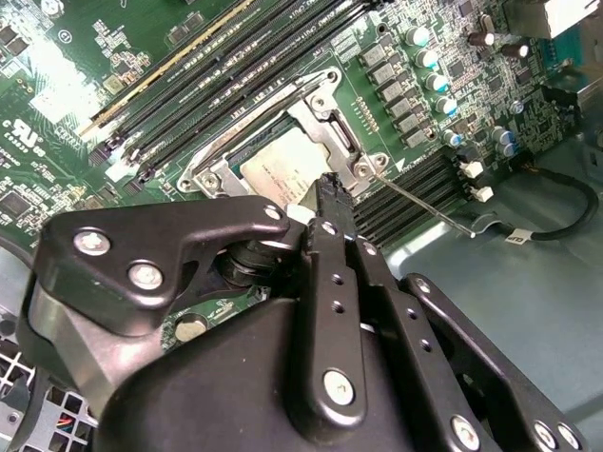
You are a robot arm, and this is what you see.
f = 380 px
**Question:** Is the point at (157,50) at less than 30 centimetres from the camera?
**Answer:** Yes.

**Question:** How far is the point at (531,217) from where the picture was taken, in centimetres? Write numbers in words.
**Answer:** Twenty-one centimetres.

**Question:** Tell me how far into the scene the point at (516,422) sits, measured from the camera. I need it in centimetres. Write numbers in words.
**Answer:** Eight centimetres.

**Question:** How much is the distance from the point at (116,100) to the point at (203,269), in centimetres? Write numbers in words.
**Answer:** Twelve centimetres.

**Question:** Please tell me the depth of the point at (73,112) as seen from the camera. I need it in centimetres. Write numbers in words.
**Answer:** Seventeen centimetres.

